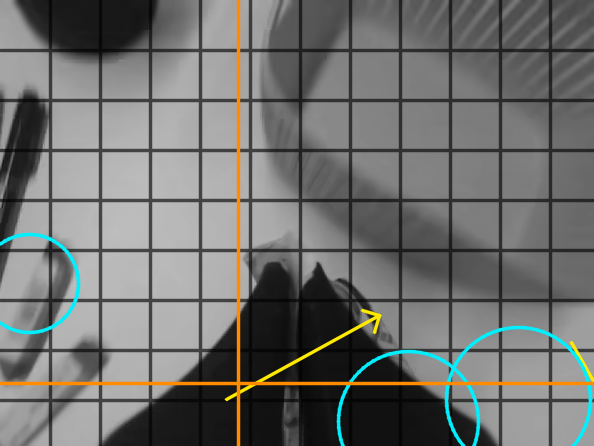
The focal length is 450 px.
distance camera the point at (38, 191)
About 0.250 metres

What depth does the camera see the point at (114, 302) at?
About 0.244 metres

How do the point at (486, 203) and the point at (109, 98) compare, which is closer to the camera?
The point at (109, 98)

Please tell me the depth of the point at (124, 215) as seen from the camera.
About 0.256 metres

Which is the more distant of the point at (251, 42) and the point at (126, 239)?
The point at (251, 42)

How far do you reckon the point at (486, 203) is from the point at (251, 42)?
About 0.192 metres

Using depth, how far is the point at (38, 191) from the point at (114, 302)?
About 0.073 metres

